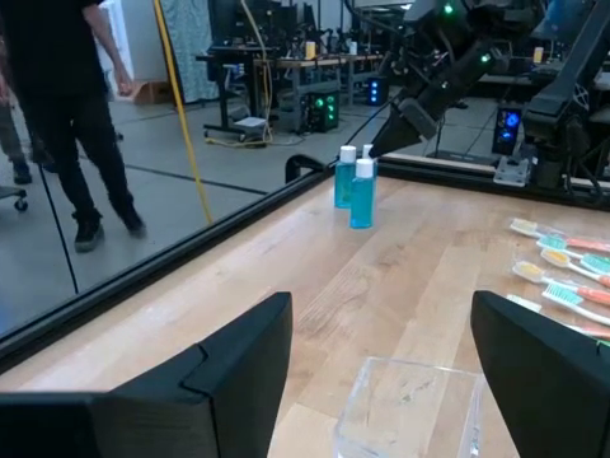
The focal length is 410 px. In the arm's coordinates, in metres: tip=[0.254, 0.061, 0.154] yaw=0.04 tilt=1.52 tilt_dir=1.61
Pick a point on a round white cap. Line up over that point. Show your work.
Round white cap: pixel (365, 164)
Where the gripper would land: below the image
Error right in the image ~ 0.019 m
Error up in the image ~ 0.421 m
Image right, in the arm's axes = (cos(yaw), sin(yaw)) = (cos(0.04), sin(0.04)) = (0.999, 0.040)
Image up, in the arm's axes = (-sin(yaw), cos(yaw)) = (-0.040, 0.999)
Move = error right * image right + error up * image up = 0.019 * (0.999, 0.040) + 0.421 * (-0.040, 0.999) = (0.002, 0.421) m
Target = tip + move = (0.254, 0.061) + (0.002, 0.421) = (0.256, 0.482) m
Length of the move = sqrt(0.002**2 + 0.421**2) = 0.421 m
Lined up before moving (within 0.02 m)? 0.421 >= 0.02, so no
